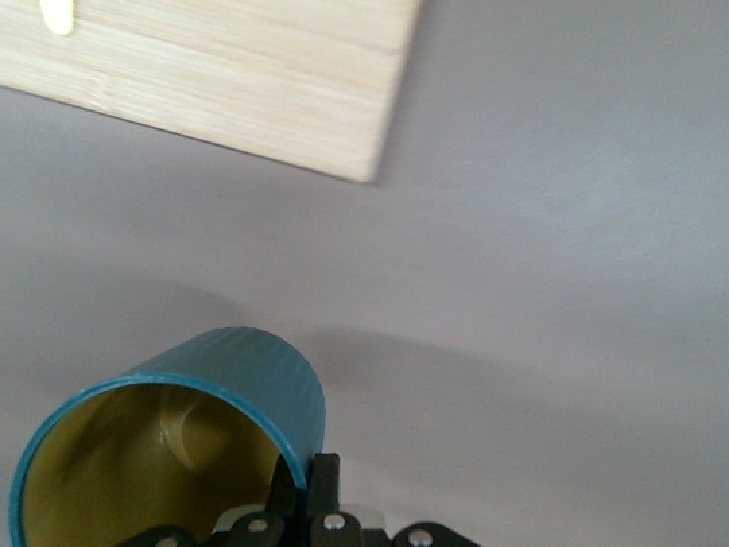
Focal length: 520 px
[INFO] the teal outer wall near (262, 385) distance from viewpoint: 14.6 centimetres
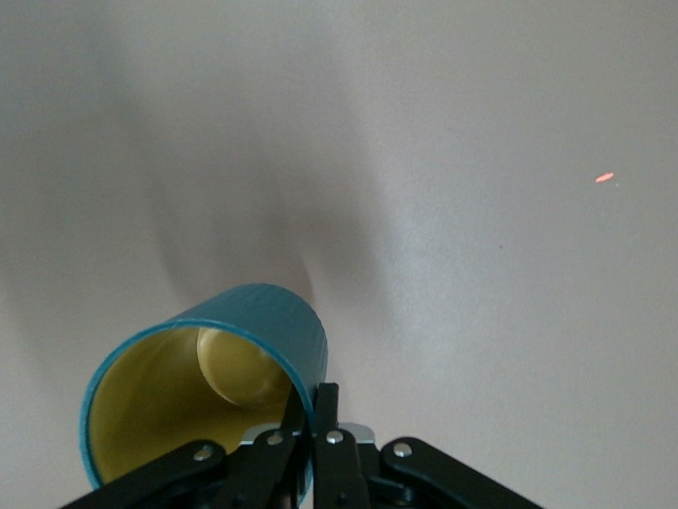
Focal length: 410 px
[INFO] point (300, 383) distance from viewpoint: 13.5 centimetres
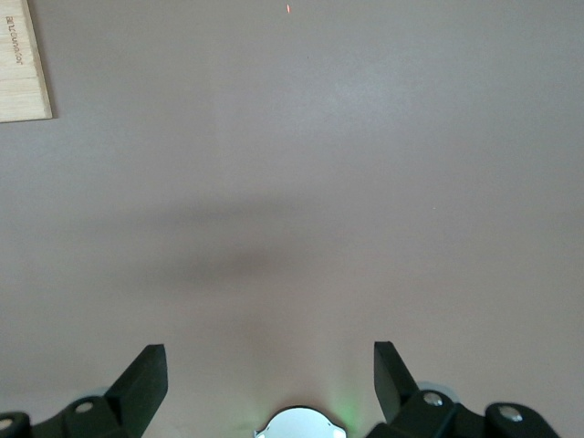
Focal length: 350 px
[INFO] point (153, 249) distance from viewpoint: 64.8 centimetres
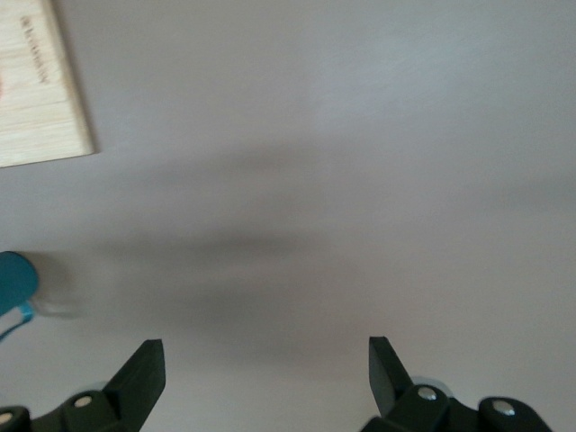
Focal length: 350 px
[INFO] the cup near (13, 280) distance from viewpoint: 44.3 centimetres
